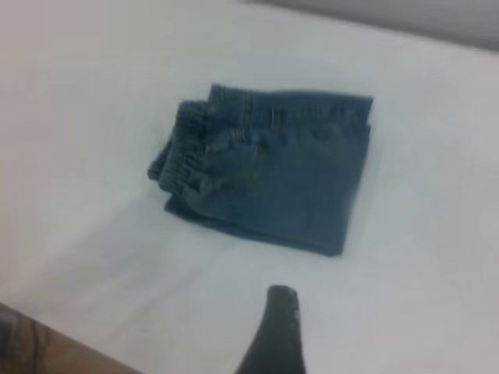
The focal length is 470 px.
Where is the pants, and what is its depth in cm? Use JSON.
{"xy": [288, 179], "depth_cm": 62.6}
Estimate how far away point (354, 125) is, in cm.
64.4
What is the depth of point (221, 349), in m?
0.585
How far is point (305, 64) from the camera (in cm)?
73.5
